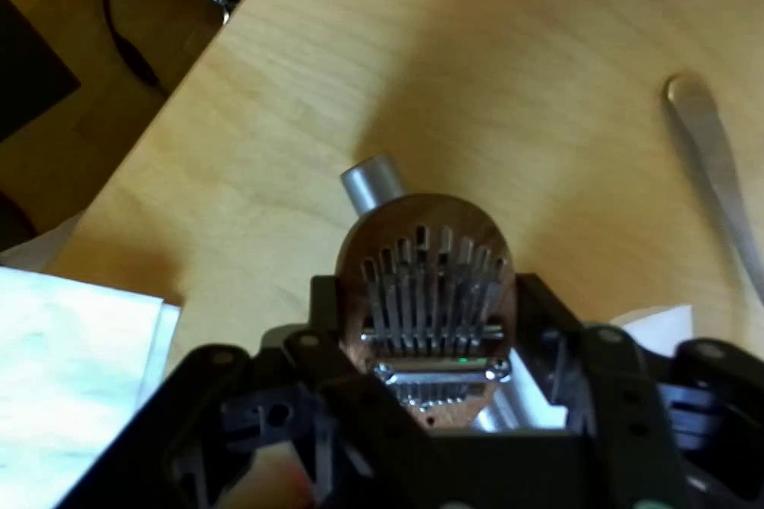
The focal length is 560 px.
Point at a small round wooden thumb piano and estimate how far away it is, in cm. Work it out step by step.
Location: (437, 255)
Endpoints: (336, 292), (514, 292)
Size in pixels = 514 - 336 = 178 px
True size ≈ 5.0 cm
Depth = focal length · true size / size in pixels = 560 · 5.0 / 178 = 15.7 cm
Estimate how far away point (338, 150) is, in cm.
23.2
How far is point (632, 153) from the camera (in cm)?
26.2
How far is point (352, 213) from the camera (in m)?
0.231
